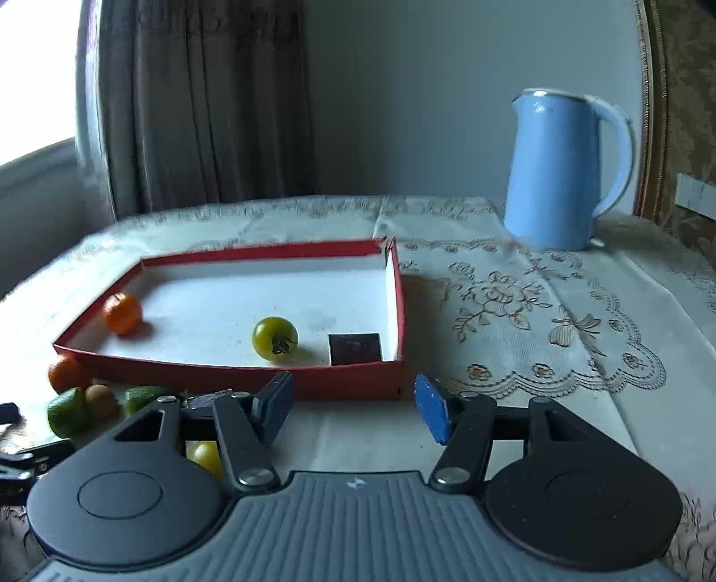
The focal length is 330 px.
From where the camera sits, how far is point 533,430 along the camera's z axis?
70mm

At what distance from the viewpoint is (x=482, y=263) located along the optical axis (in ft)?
1.26

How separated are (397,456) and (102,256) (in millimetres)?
624

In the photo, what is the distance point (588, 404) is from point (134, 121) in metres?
1.08

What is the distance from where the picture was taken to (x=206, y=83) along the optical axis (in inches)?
31.99

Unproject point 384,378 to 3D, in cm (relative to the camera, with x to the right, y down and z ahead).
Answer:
(1.7, 4.9, 20.1)

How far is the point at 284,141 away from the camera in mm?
1225

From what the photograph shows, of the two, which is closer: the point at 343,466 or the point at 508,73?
the point at 343,466

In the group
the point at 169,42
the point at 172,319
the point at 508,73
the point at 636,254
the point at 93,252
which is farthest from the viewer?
the point at 508,73

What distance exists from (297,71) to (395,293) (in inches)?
51.13

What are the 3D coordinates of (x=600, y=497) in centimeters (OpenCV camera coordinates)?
(4.5, 3.7, 4.1)

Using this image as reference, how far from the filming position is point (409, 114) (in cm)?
106.2

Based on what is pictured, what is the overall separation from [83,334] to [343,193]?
47.12 inches

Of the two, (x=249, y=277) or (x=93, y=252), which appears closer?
(x=249, y=277)

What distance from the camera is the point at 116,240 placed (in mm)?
557

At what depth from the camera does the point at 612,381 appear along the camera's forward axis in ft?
0.66

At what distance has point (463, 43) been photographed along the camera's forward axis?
2.822 feet

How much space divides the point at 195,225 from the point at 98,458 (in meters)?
0.61

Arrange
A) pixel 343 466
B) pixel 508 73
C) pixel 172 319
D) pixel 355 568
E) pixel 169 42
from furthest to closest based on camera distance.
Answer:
pixel 508 73, pixel 169 42, pixel 172 319, pixel 343 466, pixel 355 568

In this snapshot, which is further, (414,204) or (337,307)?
(414,204)

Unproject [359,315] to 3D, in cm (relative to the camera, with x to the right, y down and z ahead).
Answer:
(0.2, 1.5, 29.8)

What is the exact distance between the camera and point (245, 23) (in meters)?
0.88

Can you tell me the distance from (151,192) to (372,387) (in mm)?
888
